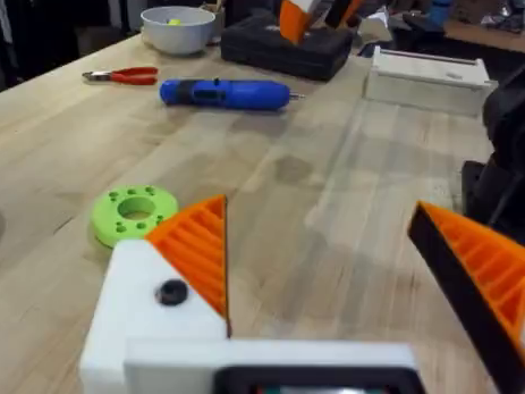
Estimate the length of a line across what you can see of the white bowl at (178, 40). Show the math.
Real span ≈ 13.6 cm
Opposite edges: (143, 30), (211, 30)
Apparent span = 211 - 143 = 68 px
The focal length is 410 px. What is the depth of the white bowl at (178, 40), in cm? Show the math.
Depth = focal length · real span / apparent span = 410 · 13.6 / 68 = 82.0 cm
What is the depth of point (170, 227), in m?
0.17
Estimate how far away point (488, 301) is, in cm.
14.7
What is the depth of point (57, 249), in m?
0.40
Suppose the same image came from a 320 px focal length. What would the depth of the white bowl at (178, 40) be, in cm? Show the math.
Depth = focal length · real span / apparent span = 320 · 13.6 / 68 = 64.0 cm
